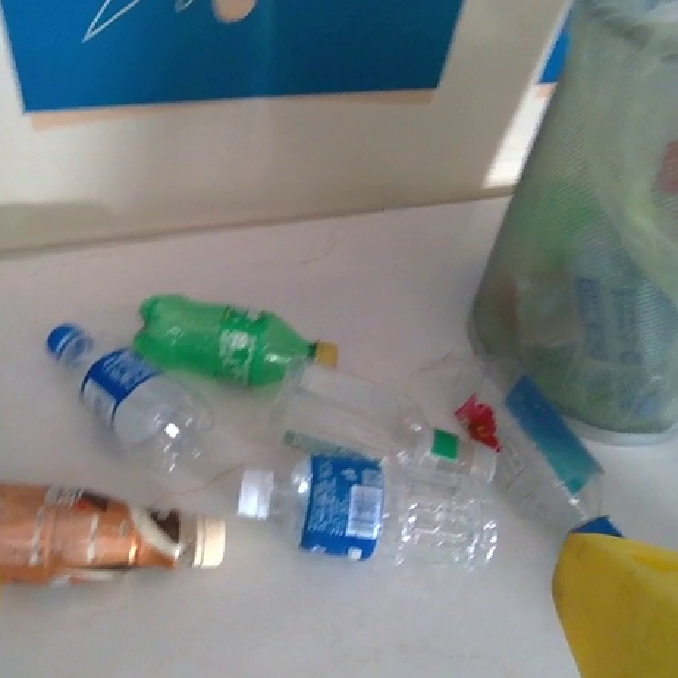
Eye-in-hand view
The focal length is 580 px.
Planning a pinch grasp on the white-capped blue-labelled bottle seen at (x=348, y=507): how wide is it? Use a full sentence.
The white-capped blue-labelled bottle seen at (x=348, y=507) has a width of 6.1 centimeters.

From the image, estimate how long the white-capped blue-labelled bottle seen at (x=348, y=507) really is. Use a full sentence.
The maximum extent of the white-capped blue-labelled bottle seen at (x=348, y=507) is roughly 16.1 centimeters.

